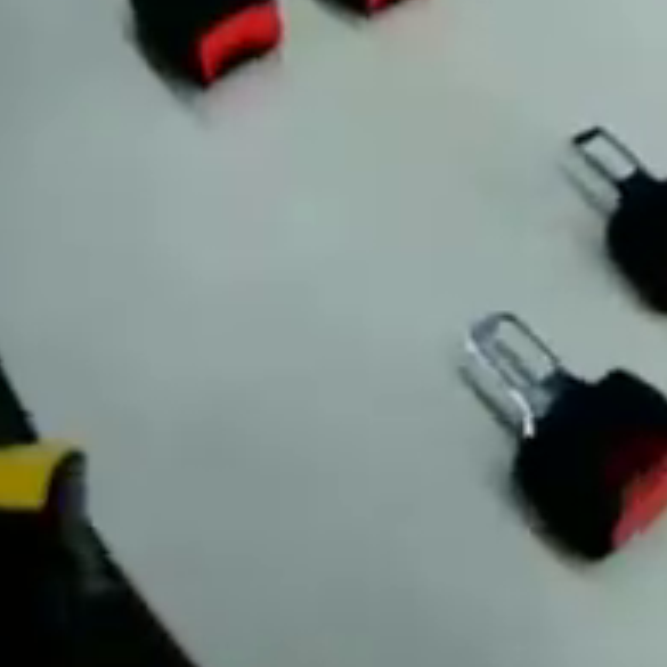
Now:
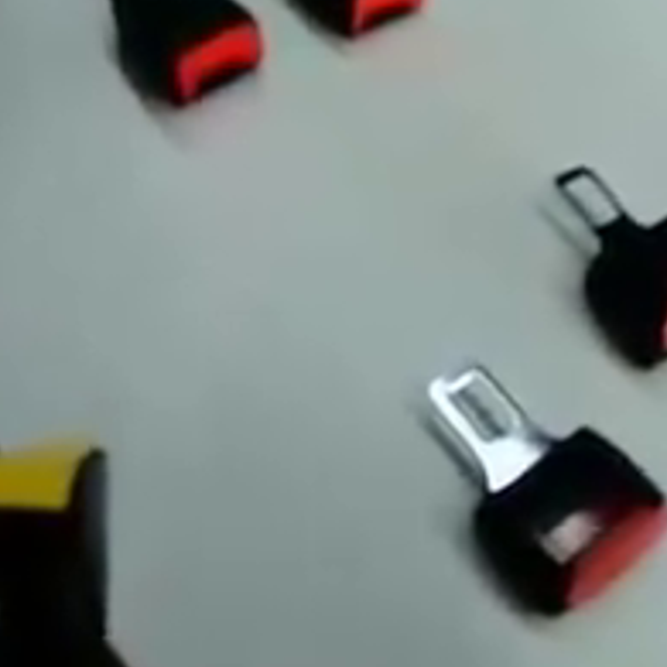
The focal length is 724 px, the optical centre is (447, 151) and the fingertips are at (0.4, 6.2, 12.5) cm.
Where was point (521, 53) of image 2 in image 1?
[530, 26]
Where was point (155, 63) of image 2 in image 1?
[176, 45]
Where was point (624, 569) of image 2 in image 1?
[663, 507]
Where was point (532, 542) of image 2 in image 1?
[572, 484]
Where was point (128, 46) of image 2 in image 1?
[146, 30]
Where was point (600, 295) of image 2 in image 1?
[622, 246]
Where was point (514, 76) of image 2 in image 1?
[525, 48]
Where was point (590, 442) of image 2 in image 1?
[624, 383]
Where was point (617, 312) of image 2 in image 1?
[640, 262]
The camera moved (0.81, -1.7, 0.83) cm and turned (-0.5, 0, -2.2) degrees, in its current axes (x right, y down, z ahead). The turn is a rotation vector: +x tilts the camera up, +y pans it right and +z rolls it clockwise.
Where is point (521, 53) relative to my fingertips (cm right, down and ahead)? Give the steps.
In image 1: (530, 26)
Lens distortion: small
Without the rotation = (530, 26) rotated by (0.5, 0, 2.2) degrees = (535, 23)
Disparity in y = 23 − 53 = -30 px
Pixels from centre = 23 − 151 = -128 px
Depth = (focal length × move down − pixels from centre × move ahead) / disparity = (724 × (-1.7) − (-128) × 0.83) / (-30) = (-1230.8 − (-106.24)) / (-30) = -1124.56 / (-30) = 37.5 cm
Right of the camera = (x − centre x) × depth / focal length = (521 − 447) × 37.5 / 724 = 3.8 cm
Down from the camera = (y − centre y) × depth / focal length = (53 − 151) × 37.5 / 724 = -5.1 cm
From the fingertips = (right, down, depth) − fingertips = (3.8, -5.1, 37.5) − (0.4, 6.2, 12.5) = (3.4, -11.3, 25.0) cm
Between the fingers? no
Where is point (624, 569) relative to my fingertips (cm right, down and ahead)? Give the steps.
In image 1: (663, 507)
Lens distortion: too large to triangulate
Depth by eye ≈ 19.3 cm
Right of the camera ≈ 5.5 cm
Down from the camera ≈ 13.0 cm
From the fingertips = (right, down, depth) − fingertips = (5.5, 13.0, 19.3) − (0.4, 6.2, 12.5) = (5.1, 6.8, 6.8) cm
Between the fingers? no
